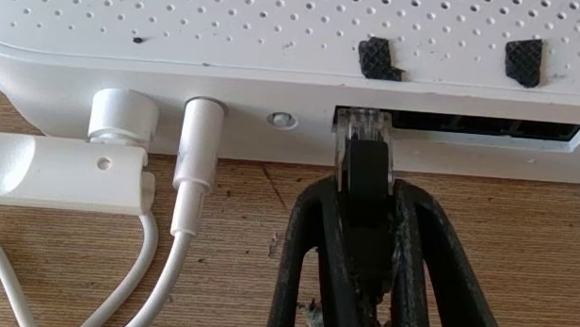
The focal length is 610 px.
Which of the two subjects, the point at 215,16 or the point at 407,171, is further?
the point at 407,171

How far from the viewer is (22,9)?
0.403ft

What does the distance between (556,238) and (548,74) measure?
0.04 m

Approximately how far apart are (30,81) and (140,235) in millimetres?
39

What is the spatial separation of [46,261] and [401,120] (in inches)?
3.29

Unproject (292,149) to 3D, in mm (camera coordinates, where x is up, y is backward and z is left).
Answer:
(3, -141, -1)

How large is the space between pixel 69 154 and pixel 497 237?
0.10 metres

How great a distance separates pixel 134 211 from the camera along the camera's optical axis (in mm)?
118

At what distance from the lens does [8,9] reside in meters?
0.12

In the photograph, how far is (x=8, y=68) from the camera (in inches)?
4.80

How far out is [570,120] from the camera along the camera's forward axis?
0.409ft

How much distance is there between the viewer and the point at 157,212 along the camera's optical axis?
0.14m

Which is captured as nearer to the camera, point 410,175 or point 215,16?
point 215,16

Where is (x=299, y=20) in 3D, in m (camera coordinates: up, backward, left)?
(0.028, -0.124, -0.002)

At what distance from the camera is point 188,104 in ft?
0.41

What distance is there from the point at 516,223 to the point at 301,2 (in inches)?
2.83

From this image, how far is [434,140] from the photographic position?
0.440 feet

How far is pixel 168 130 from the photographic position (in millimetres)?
134

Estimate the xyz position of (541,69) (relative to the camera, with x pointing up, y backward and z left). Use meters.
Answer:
(0.019, -0.122, -0.050)

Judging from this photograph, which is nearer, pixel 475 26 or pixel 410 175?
pixel 475 26

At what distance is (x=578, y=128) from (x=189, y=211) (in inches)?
3.34
